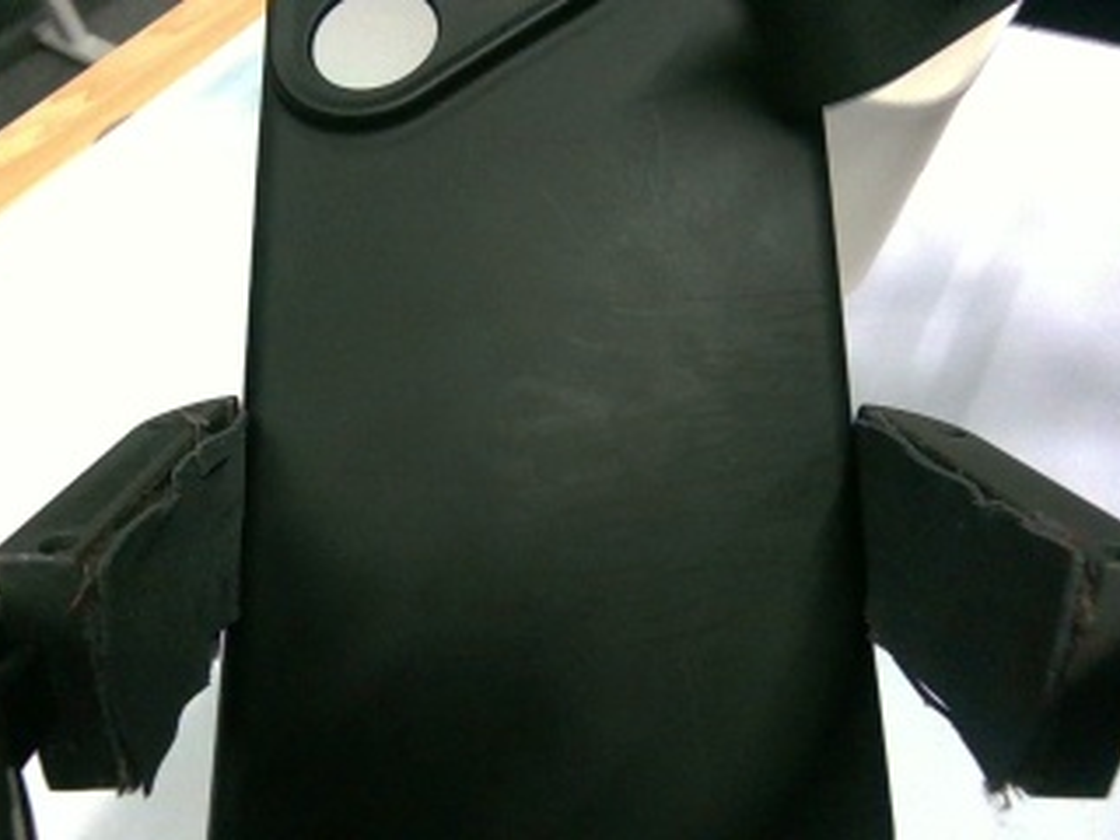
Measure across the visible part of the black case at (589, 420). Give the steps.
Physical size ≈ 7.6 cm
Edges: (253, 420), (845, 420)
Size in the image = 845 - 253 = 592 px
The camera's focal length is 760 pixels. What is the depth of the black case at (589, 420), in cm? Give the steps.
Depth = focal length * physical size / size in the image = 760 * 7.6 / 592 = 9.8 cm
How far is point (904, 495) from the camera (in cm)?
8.5
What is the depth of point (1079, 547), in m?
0.064
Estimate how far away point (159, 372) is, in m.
0.305
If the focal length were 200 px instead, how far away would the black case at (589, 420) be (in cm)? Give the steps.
Depth = focal length * physical size / size in the image = 200 * 7.6 / 592 = 2.6 cm
